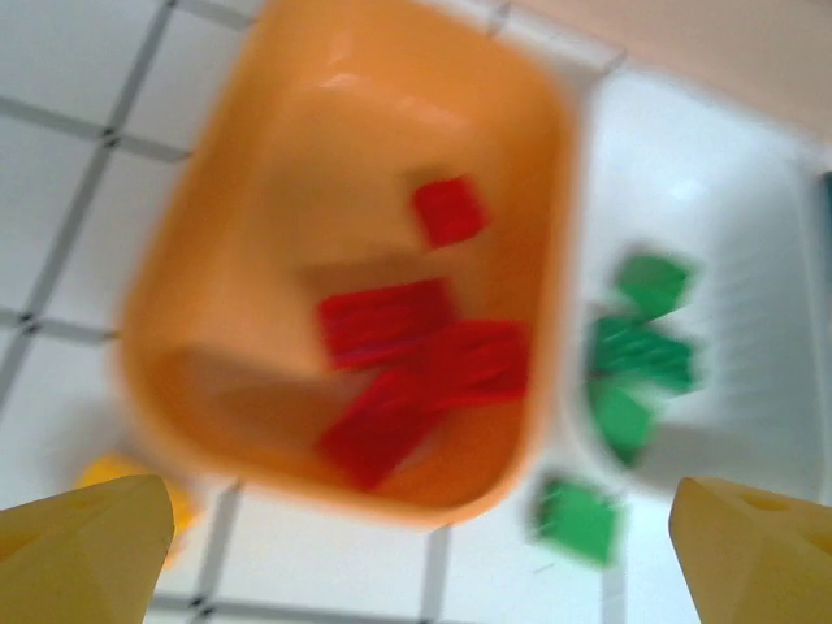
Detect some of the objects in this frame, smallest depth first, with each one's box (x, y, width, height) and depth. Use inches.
red block: [412, 321, 117, 89]; 8.4 in
red block: [318, 368, 125, 122]; 9.0 in
red block: [318, 280, 137, 88]; 9.4 in
green block: [537, 481, 81, 85]; 10.0 in
green block: [588, 376, 68, 91]; 10.1 in
orange plastic bin: [120, 0, 455, 526]; 10.8 in
red block: [412, 177, 76, 71]; 11.0 in
green block: [592, 316, 104, 77]; 11.3 in
green block: [616, 254, 77, 66]; 11.9 in
white plastic bin: [554, 72, 278, 431]; 13.8 in

